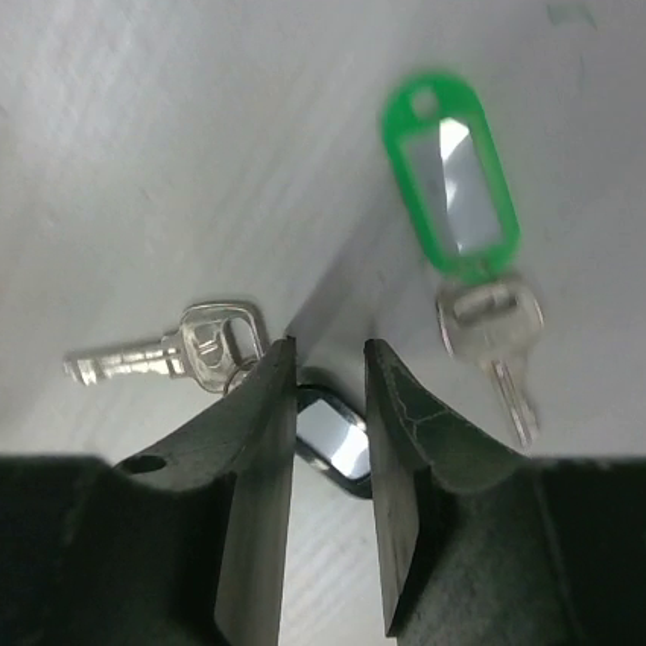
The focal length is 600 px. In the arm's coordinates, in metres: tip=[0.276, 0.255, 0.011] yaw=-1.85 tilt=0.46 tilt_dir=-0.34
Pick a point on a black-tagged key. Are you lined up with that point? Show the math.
Black-tagged key: pixel (225, 339)
Spot straight below the gripper: (331, 347)
Error right in the picture ≈ -0.027 m
Error up in the picture ≈ 0.003 m
Picture right, in the arm's axes = (cos(yaw), sin(yaw)) = (cos(-1.85), sin(-1.85)) = (-0.276, -0.961)
Picture up, in the arm's axes = (-sin(yaw), cos(yaw)) = (0.961, -0.276)
Move = error right · picture right + error up · picture up = -0.027 · (-0.276, -0.961) + 0.003 · (0.961, -0.276) = (0.010, 0.025) m
New position = tip + move = (0.276, 0.255) + (0.010, 0.025) = (0.286, 0.280) m
Length of the move = √(0.010² + 0.025²) = 0.027 m
Lined up (within 0.02 m)? 0.027 ≥ 0.02, so no
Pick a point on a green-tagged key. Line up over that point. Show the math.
Green-tagged key: pixel (450, 198)
Spot straight below the gripper: (331, 347)
Error right in the picture ≈ 0.026 m
Error up in the picture ≈ 0.040 m
Picture right, in the arm's axes = (cos(yaw), sin(yaw)) = (cos(-1.85), sin(-1.85)) = (-0.276, -0.961)
Picture up, in the arm's axes = (-sin(yaw), cos(yaw)) = (0.961, -0.276)
Move = error right · picture right + error up · picture up = 0.026 · (-0.276, -0.961) + 0.040 · (0.961, -0.276) = (0.031, -0.036) m
New position = tip + move = (0.276, 0.255) + (0.031, -0.036) = (0.307, 0.219) m
Length of the move = √(0.031² + (-0.036)²) = 0.048 m
Lined up before moving (within 0.02 m)? 0.048 ≥ 0.02, so no
